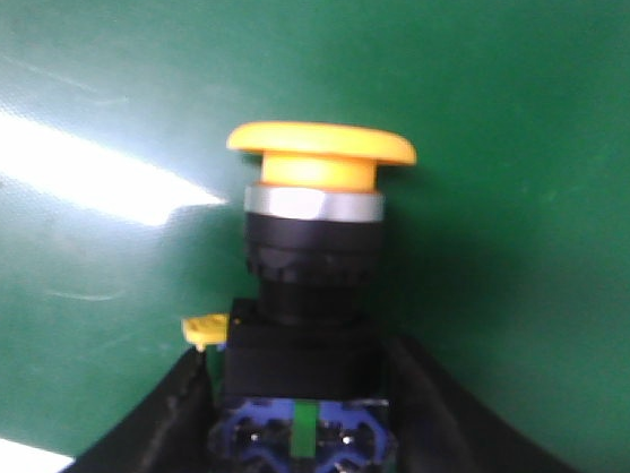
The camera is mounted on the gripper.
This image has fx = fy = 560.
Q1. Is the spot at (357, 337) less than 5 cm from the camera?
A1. no

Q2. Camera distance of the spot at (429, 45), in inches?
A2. about 5.4 in

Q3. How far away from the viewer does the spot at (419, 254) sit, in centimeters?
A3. about 13.7 cm

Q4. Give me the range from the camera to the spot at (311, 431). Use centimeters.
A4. about 10.5 cm

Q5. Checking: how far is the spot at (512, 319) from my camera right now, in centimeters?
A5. about 14.0 cm

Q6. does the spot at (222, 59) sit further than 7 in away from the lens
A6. no

